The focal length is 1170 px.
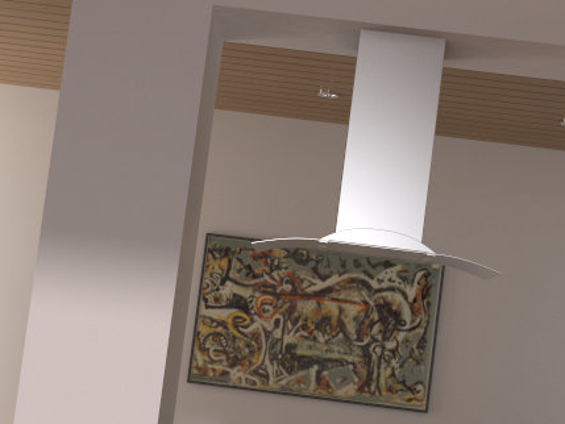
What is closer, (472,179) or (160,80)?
(160,80)

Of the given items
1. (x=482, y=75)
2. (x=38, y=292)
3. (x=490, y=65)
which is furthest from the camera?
(x=482, y=75)

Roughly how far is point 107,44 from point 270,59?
5.84 feet

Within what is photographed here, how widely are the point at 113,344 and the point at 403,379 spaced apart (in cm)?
311

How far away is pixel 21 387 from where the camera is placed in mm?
3242

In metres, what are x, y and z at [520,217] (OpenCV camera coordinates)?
(1.26, 0.03, 6.21)

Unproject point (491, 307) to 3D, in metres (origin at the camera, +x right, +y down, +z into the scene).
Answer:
(1.11, 0.51, 6.16)

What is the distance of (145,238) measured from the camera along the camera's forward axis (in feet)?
10.8

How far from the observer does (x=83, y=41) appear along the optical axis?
3.35 m

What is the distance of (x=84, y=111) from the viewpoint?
3.33 meters

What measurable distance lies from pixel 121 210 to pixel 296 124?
3.08 m

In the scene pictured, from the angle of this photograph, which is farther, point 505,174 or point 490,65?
point 505,174

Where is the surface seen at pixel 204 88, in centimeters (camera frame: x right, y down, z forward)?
(-23, -36, 340)

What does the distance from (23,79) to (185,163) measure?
3122 mm

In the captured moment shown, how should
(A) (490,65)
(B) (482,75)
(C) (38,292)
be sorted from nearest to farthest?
1. (C) (38,292)
2. (A) (490,65)
3. (B) (482,75)

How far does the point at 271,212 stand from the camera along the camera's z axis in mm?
6242

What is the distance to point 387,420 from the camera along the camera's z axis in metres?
6.10

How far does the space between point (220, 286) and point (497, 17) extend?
315cm

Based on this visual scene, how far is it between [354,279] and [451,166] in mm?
794

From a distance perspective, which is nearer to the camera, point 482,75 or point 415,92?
point 415,92

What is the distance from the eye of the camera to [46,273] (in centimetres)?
328

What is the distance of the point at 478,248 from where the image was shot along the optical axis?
244 inches

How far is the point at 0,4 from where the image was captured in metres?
4.71
